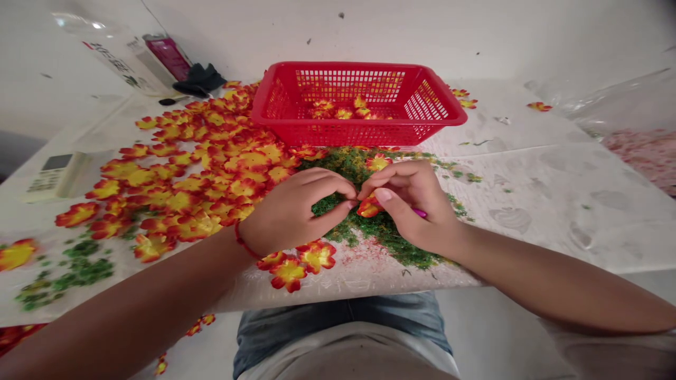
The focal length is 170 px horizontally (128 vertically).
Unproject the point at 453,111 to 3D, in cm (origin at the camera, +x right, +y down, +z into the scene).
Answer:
(19.6, -17.1, 27.5)

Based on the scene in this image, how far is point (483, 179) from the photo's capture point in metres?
0.32

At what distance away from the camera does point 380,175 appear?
16.9cm

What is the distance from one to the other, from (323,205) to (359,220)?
9.0 cm

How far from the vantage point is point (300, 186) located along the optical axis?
166 millimetres

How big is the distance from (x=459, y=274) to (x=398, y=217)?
0.605 feet

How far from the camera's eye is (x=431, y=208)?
0.509ft

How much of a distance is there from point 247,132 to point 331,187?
0.25 metres

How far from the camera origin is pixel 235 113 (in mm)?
382

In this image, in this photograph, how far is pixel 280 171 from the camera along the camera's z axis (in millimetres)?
277

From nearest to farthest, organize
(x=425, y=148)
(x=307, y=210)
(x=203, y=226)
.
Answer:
(x=307, y=210) → (x=203, y=226) → (x=425, y=148)

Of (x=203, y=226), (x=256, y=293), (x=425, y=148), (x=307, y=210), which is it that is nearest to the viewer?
(x=307, y=210)

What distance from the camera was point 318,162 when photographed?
304 mm

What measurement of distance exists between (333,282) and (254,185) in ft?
0.70

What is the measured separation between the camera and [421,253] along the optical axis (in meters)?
0.24

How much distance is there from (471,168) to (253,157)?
414 mm

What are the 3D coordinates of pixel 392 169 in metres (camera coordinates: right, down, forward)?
(0.056, -0.026, 0.162)

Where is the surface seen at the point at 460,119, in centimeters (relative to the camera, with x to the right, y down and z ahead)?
(19.9, -14.6, 26.3)

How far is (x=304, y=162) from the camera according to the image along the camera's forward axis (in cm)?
30.1

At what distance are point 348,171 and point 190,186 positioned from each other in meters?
0.27

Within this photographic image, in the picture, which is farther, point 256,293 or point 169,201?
point 169,201

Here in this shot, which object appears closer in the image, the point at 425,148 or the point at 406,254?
the point at 406,254
